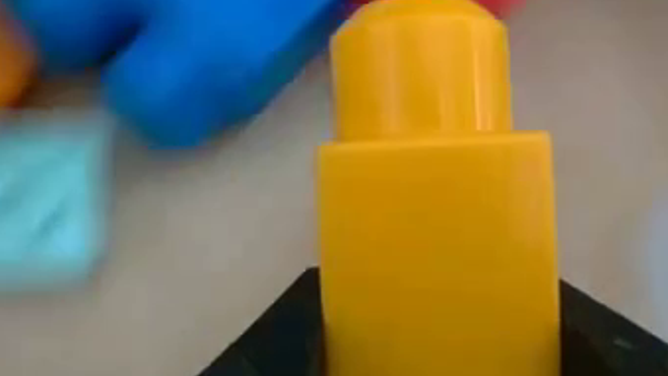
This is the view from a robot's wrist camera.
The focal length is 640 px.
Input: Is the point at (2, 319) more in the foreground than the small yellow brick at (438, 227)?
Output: no
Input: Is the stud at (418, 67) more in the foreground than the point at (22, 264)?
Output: yes
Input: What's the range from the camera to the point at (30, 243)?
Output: It's roughly 14.7 centimetres from the lens.
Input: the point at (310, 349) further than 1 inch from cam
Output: yes
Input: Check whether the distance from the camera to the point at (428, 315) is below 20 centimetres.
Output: yes
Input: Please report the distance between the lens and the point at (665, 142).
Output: Roughly 18.4 centimetres from the viewpoint.
